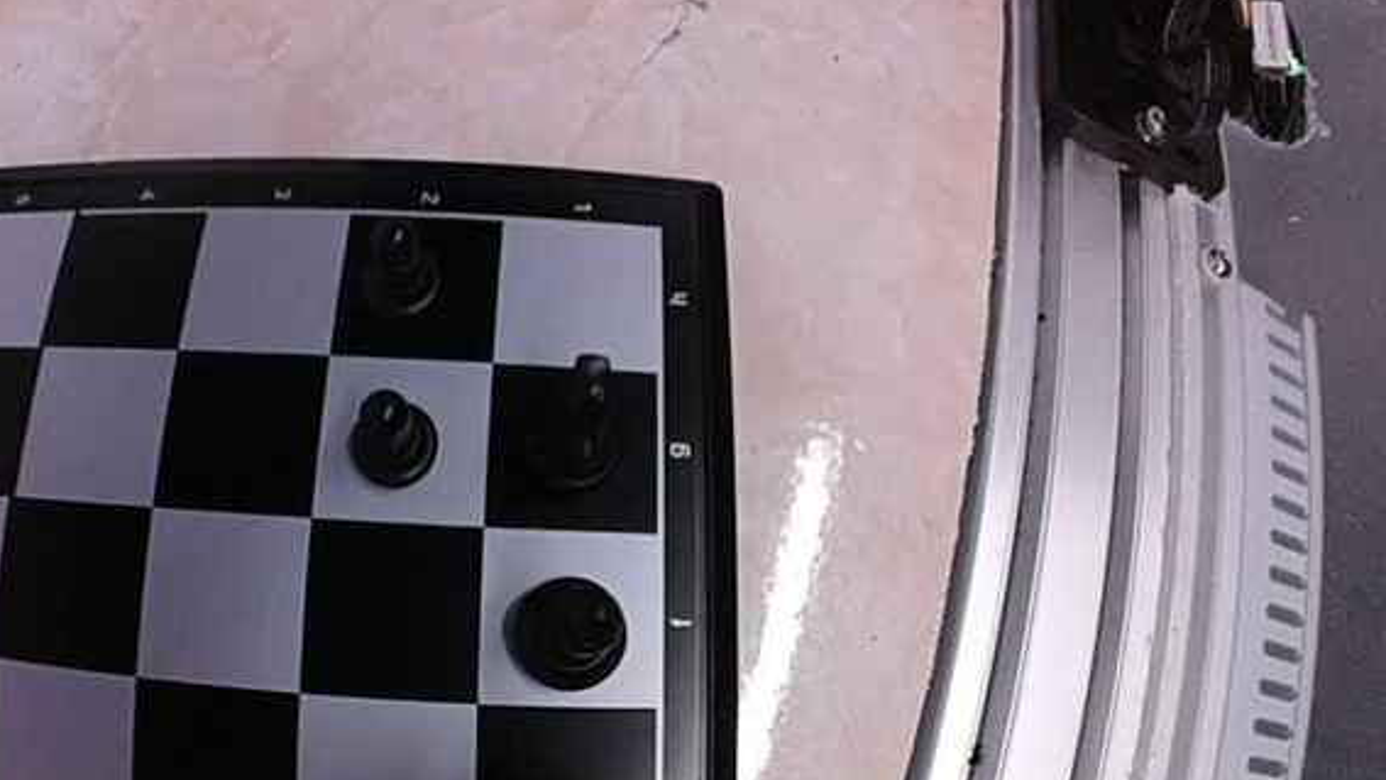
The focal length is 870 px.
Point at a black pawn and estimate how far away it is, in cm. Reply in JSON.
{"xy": [394, 443], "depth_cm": 14.6}
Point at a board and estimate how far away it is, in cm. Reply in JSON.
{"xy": [194, 754], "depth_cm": 13.5}
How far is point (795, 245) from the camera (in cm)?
19.8
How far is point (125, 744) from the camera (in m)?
0.133
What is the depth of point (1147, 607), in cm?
18.4
